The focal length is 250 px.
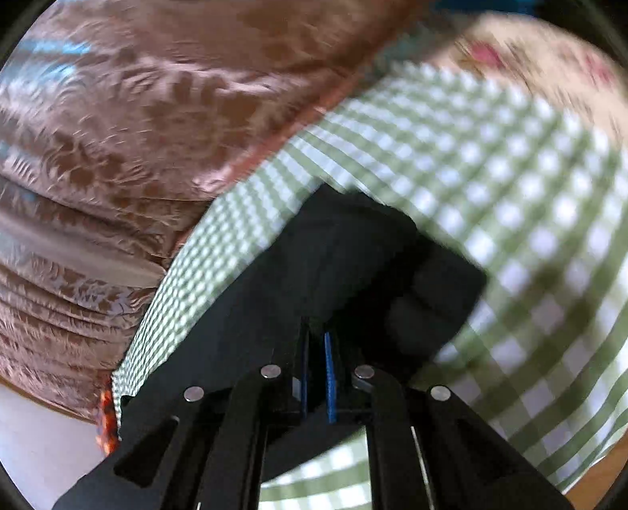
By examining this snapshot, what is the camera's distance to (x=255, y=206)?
0.32m

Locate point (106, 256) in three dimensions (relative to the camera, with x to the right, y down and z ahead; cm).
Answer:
(-44.9, -0.3, 39.2)

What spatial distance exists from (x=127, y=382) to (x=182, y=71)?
0.79 meters

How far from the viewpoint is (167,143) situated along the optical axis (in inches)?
11.94

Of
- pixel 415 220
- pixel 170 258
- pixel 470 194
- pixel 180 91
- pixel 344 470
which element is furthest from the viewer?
pixel 170 258

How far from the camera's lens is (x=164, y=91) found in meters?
0.22

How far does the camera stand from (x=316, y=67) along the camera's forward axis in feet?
0.82

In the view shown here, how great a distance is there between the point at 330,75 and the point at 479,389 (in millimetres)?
351

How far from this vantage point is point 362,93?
26.1 centimetres

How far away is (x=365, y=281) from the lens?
128mm

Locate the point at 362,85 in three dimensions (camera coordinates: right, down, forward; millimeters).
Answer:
(63, -224, 265)

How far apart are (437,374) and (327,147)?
0.25 metres

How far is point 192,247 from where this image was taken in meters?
0.42

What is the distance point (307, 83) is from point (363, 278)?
0.28m

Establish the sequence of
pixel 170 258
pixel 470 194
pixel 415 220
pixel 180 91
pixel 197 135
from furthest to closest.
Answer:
pixel 170 258, pixel 197 135, pixel 180 91, pixel 415 220, pixel 470 194

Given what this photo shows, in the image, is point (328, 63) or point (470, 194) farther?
point (328, 63)

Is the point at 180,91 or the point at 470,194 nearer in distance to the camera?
the point at 470,194

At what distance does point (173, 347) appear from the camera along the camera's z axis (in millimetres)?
340

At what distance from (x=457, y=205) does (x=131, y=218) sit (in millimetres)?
534

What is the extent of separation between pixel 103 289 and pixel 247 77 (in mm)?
565

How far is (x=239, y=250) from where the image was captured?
30.6 centimetres

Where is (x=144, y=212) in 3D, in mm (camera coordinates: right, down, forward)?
(-334, -88, 397)

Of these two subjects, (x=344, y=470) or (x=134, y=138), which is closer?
(x=344, y=470)
